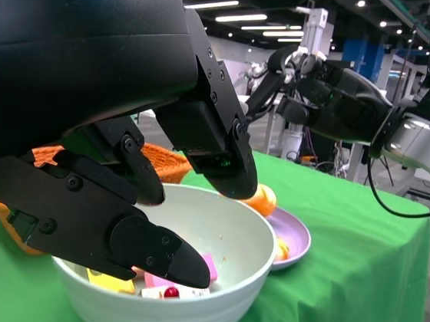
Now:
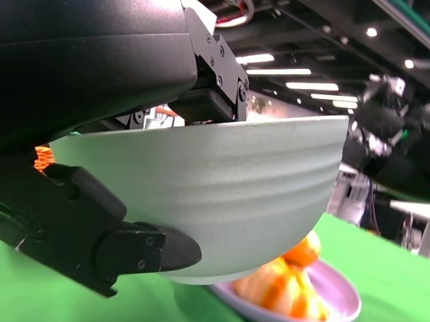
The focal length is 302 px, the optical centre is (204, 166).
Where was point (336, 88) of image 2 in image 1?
[265, 17]
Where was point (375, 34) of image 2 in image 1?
out of view
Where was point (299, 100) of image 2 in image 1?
[230, 34]
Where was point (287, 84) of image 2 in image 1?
[217, 18]
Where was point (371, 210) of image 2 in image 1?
[307, 138]
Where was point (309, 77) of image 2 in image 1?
[237, 9]
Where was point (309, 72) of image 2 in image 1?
[236, 3]
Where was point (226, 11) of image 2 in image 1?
out of view
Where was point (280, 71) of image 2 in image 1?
[208, 5]
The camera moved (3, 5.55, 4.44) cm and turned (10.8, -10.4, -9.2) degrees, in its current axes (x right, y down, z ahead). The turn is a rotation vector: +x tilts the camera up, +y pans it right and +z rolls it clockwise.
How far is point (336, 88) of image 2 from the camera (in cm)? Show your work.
Same point in image 1: (265, 17)
Lens distortion: small
Corrected for the turn = (265, 17) rotated by (-10.8, 10.4, 9.2) degrees = (337, 91)
Parallax in y = 91 - 88 = 3 px, too small to triangulate
Depth by eye ≈ 597.5 cm
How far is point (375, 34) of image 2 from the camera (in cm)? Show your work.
Same point in image 1: out of view, so can't triangulate
Depth by eye ≈ 464.6 cm
